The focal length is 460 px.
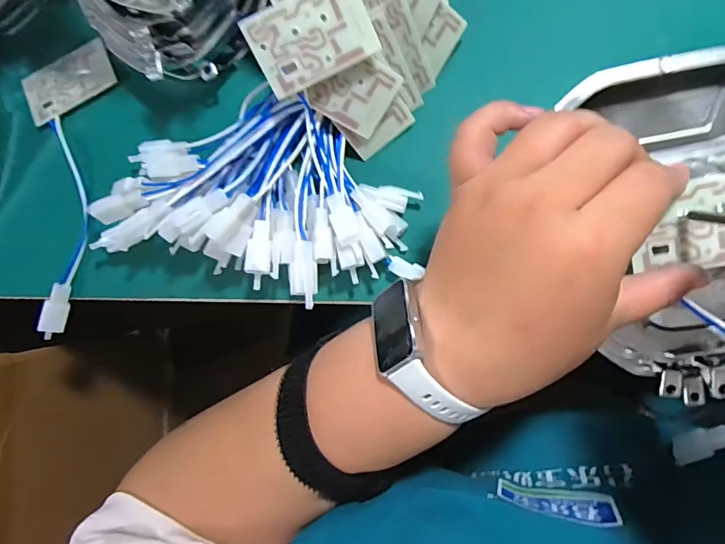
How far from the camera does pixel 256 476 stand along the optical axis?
0.825 ft

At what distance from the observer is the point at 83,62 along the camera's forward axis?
31.1 centimetres

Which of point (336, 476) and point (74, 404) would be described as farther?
point (74, 404)

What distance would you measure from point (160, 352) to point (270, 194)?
325 mm

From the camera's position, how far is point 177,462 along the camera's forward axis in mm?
258

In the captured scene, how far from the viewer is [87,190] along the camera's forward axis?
0.307 meters

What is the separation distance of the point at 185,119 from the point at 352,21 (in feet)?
0.440

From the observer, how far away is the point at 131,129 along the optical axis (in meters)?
0.304

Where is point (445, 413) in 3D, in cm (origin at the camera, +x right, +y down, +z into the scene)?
(3.6, 6.1, 20.2)

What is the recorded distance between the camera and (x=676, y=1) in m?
0.266

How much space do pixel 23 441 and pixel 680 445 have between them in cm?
41.9

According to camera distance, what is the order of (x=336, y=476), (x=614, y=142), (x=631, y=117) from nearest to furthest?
(x=614, y=142), (x=631, y=117), (x=336, y=476)

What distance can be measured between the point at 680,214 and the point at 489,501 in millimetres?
165

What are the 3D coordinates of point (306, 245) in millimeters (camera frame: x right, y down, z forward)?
(-31, -15, 258)

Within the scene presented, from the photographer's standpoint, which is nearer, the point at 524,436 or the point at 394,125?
the point at 394,125

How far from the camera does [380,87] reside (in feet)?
0.834

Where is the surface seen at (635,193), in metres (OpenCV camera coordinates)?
(0.099, -0.029, 0.162)

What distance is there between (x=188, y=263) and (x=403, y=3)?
0.195 metres

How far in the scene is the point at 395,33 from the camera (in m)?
0.248

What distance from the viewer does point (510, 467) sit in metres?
0.288

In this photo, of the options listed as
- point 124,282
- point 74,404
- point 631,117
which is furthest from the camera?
point 74,404

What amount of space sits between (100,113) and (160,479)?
8.98 inches

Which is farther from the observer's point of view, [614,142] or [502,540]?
[502,540]
